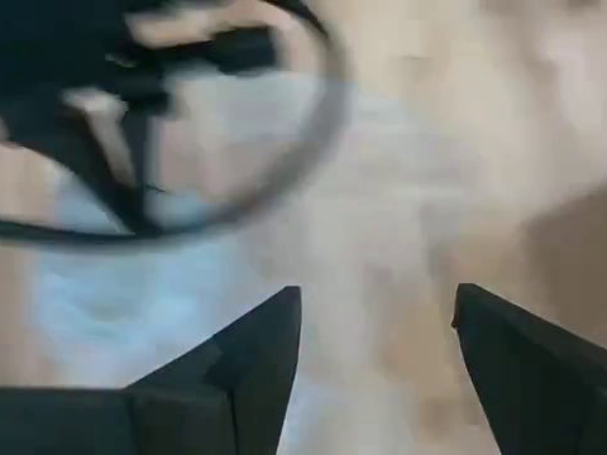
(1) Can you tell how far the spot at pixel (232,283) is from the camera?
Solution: Approximately 32.6 cm.
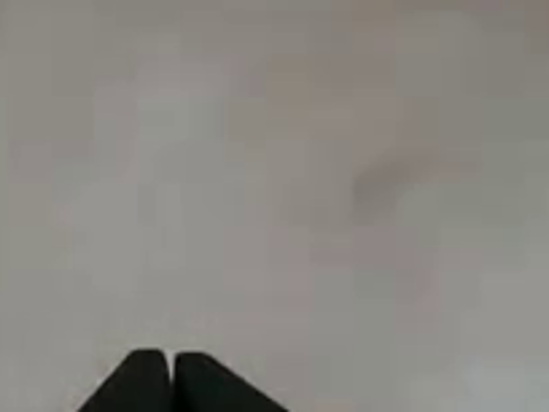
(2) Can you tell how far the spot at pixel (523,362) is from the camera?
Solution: Approximately 21.3 cm.
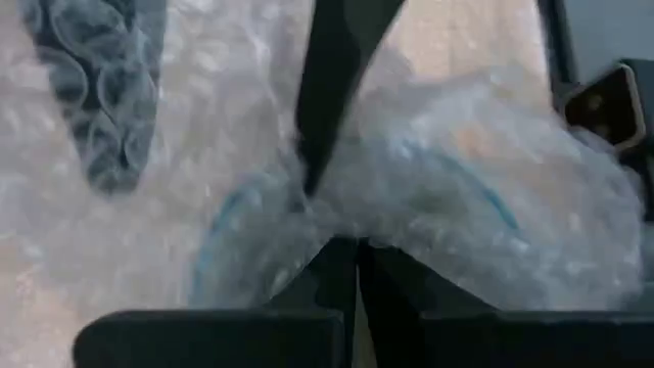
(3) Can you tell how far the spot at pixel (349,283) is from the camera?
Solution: Approximately 6.9 cm.
